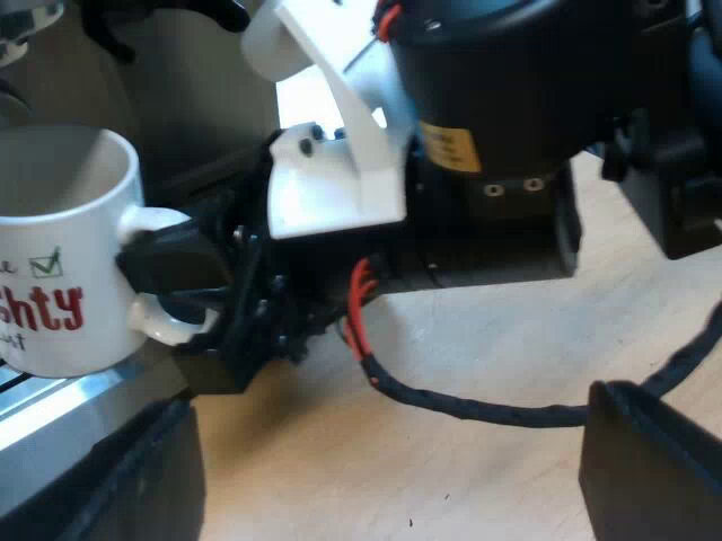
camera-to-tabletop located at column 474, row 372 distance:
437 mm
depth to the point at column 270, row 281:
240 mm
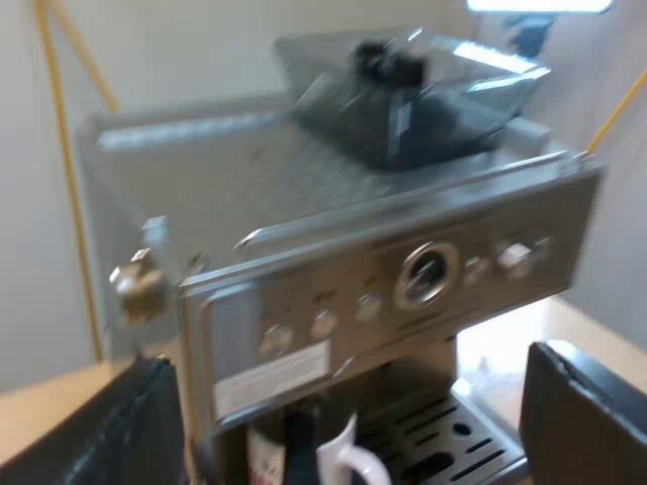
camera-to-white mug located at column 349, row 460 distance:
440 mm
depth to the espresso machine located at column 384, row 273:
355 mm
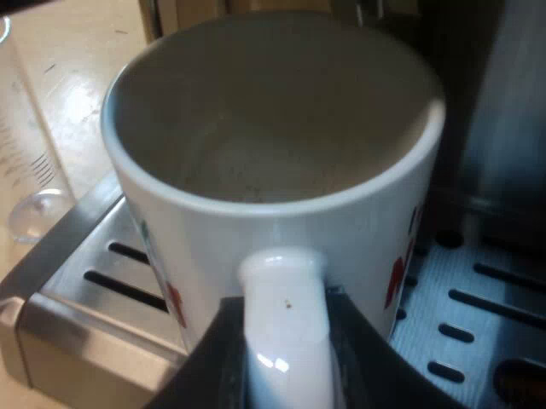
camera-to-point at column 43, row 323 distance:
198 mm
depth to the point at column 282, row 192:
179 mm
